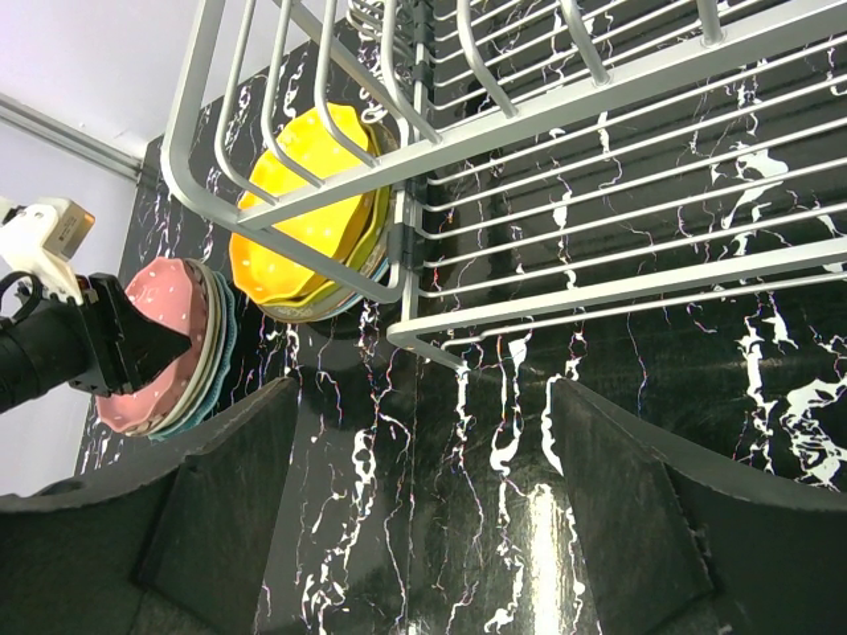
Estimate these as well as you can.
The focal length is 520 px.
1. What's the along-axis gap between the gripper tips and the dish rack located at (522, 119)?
7.4 centimeters
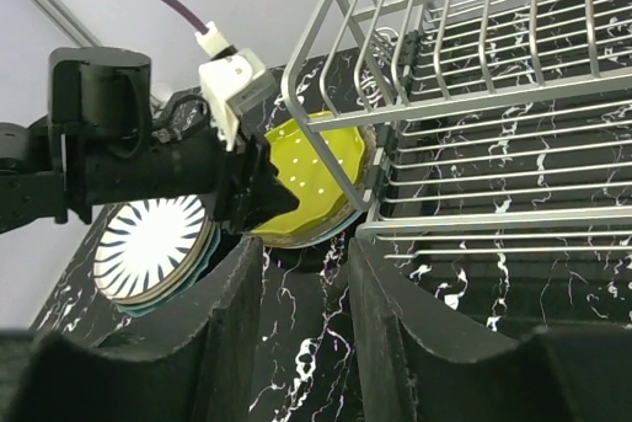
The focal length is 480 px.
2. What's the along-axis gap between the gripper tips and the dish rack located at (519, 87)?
15.6 centimeters
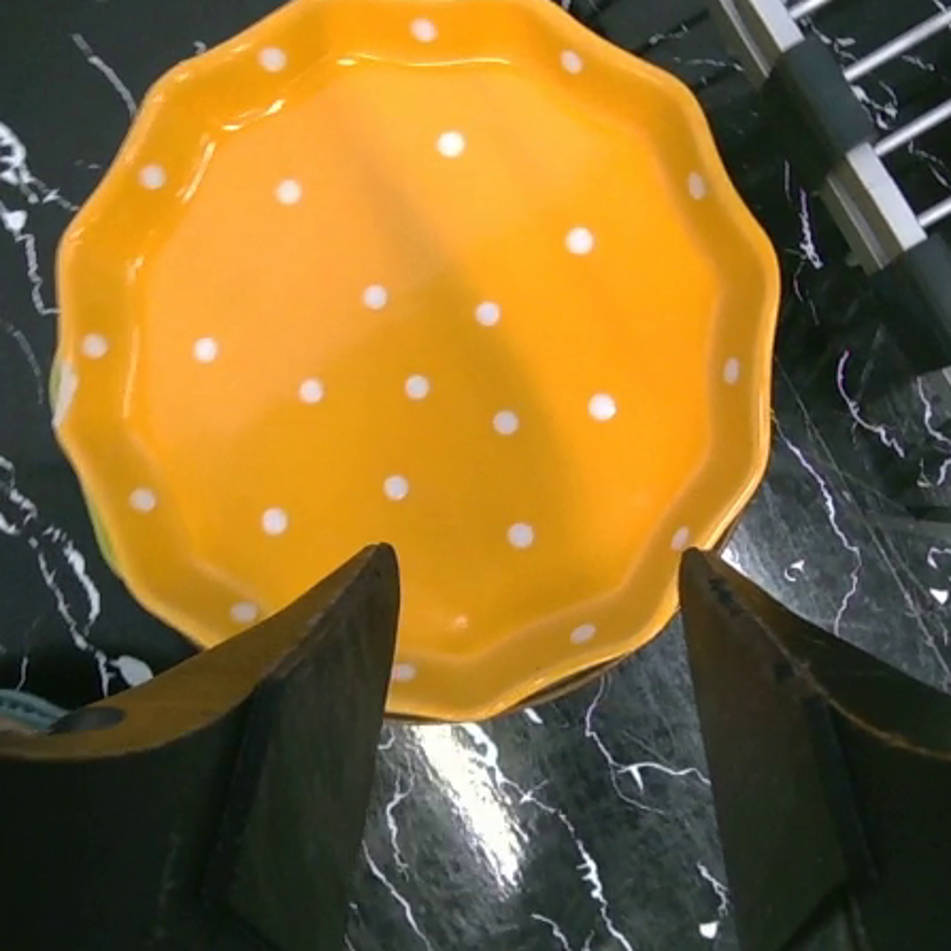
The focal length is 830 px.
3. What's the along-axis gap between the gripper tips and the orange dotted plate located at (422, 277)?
10.7 centimeters
